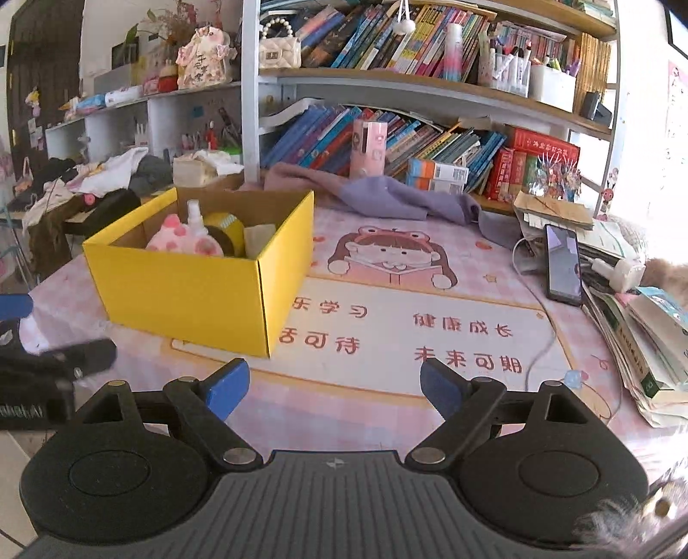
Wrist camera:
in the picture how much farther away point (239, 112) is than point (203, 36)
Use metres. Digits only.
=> 0.369
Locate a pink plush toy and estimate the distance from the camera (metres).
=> (182, 241), 0.362 metres
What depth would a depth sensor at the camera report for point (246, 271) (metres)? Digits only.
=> 0.271
